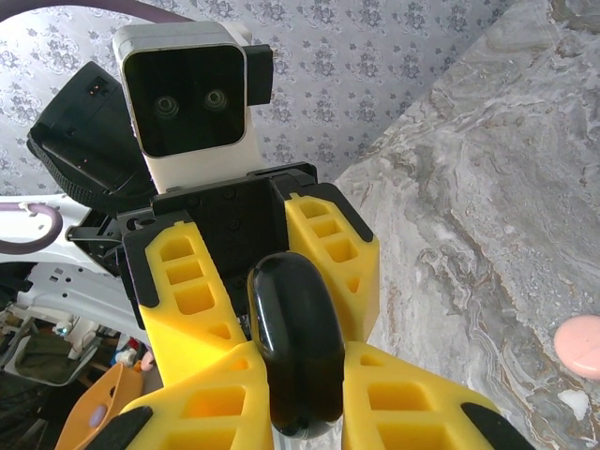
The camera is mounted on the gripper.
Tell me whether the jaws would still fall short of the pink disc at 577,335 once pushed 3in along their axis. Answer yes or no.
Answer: yes
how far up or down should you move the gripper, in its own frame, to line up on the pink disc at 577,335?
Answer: 5.2in down
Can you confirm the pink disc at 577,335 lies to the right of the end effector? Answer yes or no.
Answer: yes
